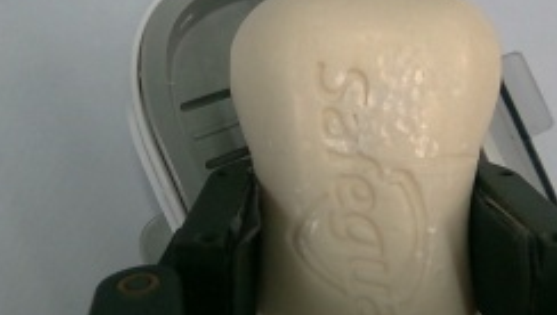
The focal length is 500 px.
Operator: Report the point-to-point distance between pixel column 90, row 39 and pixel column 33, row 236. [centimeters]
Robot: 7cm
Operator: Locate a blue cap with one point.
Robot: I can't find the blue cap in this picture.
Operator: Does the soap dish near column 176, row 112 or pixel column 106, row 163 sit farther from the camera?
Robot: pixel column 106, row 163
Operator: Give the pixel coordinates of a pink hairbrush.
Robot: I don't see the pink hairbrush anywhere in the frame.
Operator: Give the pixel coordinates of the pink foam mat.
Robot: I can't find the pink foam mat in this picture.
